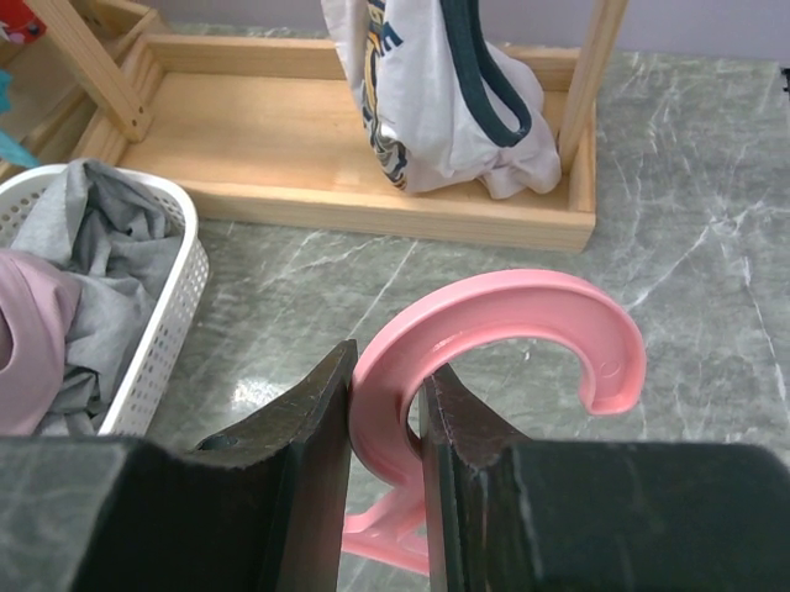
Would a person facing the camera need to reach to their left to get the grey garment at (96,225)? no
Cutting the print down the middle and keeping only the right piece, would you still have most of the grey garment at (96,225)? no
